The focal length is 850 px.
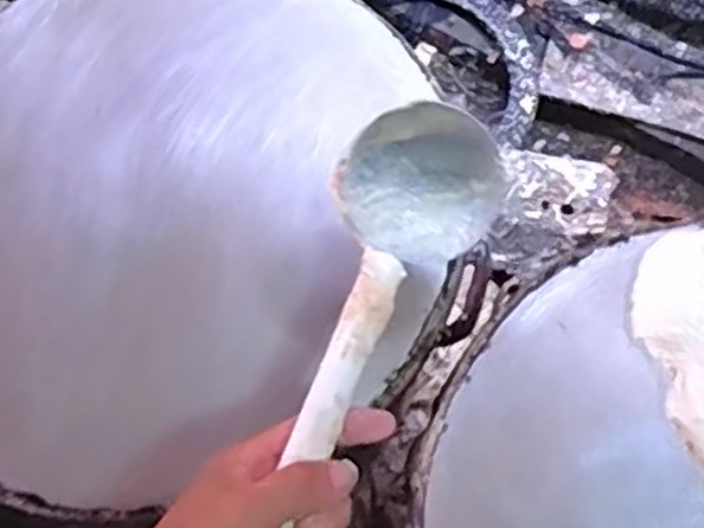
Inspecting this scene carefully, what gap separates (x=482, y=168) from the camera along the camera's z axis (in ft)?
1.535

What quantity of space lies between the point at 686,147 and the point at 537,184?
460 mm

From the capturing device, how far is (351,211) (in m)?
0.456

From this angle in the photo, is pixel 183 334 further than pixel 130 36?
No

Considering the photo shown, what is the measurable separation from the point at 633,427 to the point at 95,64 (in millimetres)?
424

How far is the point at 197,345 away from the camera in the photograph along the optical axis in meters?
0.519

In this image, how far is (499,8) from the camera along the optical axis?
1.540m

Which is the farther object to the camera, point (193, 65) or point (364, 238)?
point (193, 65)

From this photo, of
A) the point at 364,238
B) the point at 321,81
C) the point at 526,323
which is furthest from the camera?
the point at 321,81

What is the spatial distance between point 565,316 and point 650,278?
5.9 centimetres

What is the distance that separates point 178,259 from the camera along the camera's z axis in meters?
0.542

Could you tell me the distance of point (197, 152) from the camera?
1.842ft

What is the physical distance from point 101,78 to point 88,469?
0.841ft

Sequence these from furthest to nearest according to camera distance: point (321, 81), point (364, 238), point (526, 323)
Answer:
point (321, 81) > point (526, 323) > point (364, 238)

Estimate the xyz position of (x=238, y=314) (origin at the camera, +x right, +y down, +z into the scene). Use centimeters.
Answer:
(-6.8, 3.0, 52.3)

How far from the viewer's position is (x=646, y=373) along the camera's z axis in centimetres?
50.4

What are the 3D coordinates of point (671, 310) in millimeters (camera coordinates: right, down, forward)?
(194, 28, 512)

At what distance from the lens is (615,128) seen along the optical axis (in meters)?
1.508

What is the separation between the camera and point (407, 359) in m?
0.517

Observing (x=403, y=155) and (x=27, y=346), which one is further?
(x=27, y=346)

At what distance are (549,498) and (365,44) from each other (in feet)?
1.043

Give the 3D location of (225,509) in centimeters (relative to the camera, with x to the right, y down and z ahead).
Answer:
(-5.3, 10.3, 37.3)

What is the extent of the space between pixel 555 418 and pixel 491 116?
3.751 feet
